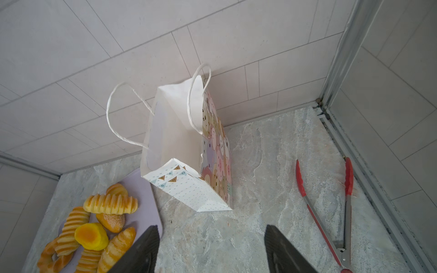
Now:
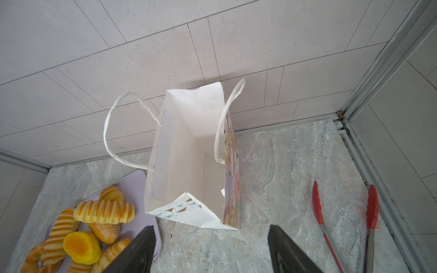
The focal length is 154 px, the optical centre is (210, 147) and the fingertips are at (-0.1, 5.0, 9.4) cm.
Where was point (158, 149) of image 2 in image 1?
[151, 132]
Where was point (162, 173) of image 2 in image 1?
[156, 152]
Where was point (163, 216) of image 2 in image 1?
[157, 184]
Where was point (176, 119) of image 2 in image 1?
[168, 111]
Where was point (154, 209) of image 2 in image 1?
[147, 173]
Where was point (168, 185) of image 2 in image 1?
[162, 161]
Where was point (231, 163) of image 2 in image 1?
[212, 138]
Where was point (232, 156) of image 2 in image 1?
[216, 136]
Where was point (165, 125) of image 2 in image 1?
[158, 115]
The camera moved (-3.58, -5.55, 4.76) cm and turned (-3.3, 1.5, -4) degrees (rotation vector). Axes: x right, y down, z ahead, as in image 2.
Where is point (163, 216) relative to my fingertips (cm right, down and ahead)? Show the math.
In image 1: (157, 184)
Lens distortion: small
Without the rotation = (157, 184) rotated by (3.3, -1.5, 4) degrees = (151, 171)
Disparity in y = 171 - 216 = -45 px
Pixels from centre = 171 - 147 = 24 px
Depth = (focal length * move down - pixels from centre * move ahead) / disparity = (154 * (-5.55) - 24 * 4.76) / (-45) = (-854.7 - 114.24) / (-45) = -968.94 / (-45) = 21.5 cm
Right of the camera ~ -6.6 cm
Down from the camera ~ 8.9 cm
From the fingertips = (right, down, depth) - fingertips = (-6.6, 8.9, 21.5) - (-0.1, 5.0, 9.4) = (-6.5, 3.9, 12.1) cm
If I closed now, would that point be between the fingertips? no
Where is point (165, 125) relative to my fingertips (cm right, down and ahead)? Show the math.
In image 1: (158, 115)
Lens distortion: small, but non-square pixels can throw off triangulation
Estimated depth ~ 27.7 cm
Right of the camera ~ -8.1 cm
Down from the camera ~ -3.7 cm
From the fingertips = (right, down, depth) - fingertips = (-8.1, -3.7, 27.7) - (-0.1, 5.0, 9.4) = (-8.0, -8.7, 18.3) cm
If I closed now, would that point be between the fingertips? no
